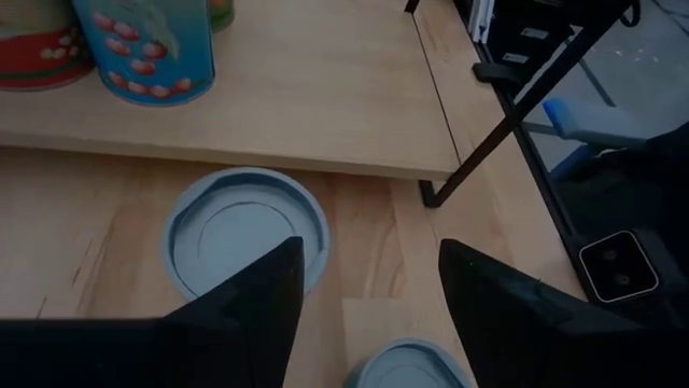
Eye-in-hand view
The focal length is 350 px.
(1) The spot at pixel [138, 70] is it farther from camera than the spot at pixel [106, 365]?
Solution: yes
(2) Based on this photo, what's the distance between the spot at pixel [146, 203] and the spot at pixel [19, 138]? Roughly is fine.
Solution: about 68 millimeters
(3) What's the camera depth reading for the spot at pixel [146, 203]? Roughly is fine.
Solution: about 219 millimeters
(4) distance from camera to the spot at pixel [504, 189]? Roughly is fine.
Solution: about 307 millimeters
